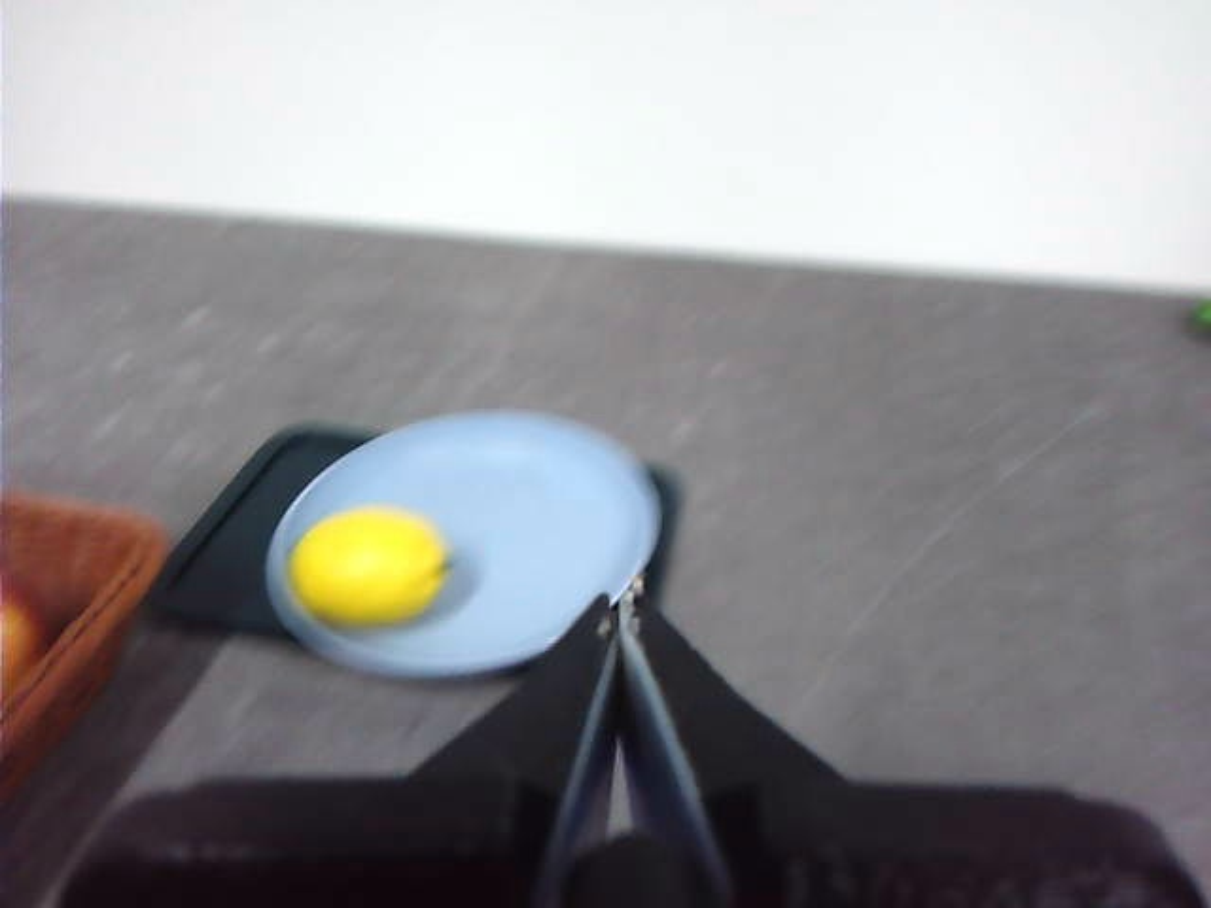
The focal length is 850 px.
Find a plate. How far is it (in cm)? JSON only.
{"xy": [544, 509], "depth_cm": 50.0}
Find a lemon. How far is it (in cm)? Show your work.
Pixel: (368, 566)
Endpoints: (291, 577), (444, 554)
Size in pixels = sqrt((444 - 291)**2 + (577 - 554)**2) = 155 px
Physical size ~ 7.2 cm
Distance from the camera = focal length * physical size / size in pixels = 850 * 7.2 / 155 = 39.5 cm
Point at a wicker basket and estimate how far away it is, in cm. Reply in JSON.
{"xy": [86, 562], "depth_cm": 42.0}
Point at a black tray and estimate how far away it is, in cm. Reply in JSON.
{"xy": [212, 577], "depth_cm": 46.3}
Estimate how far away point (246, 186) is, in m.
0.849
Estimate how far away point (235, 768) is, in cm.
37.9
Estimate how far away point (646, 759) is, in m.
0.102
